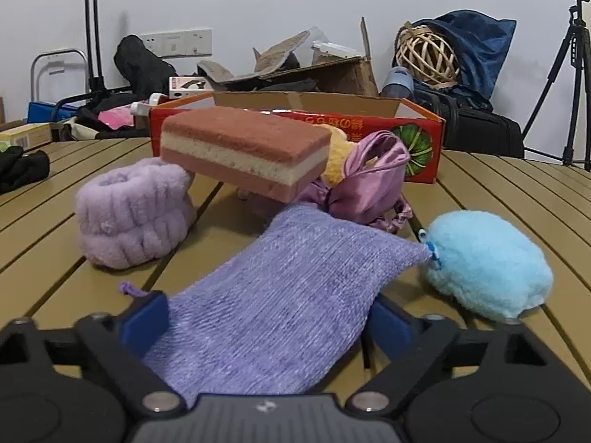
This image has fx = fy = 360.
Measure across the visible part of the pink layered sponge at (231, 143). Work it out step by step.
True size ≈ 11.2 cm
Endpoints: (162, 124), (323, 170)
Size in the image = √((323 - 162)² + (170 - 124)²) = 167 px
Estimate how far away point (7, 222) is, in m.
0.273
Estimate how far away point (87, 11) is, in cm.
80.4
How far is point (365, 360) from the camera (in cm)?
13.5
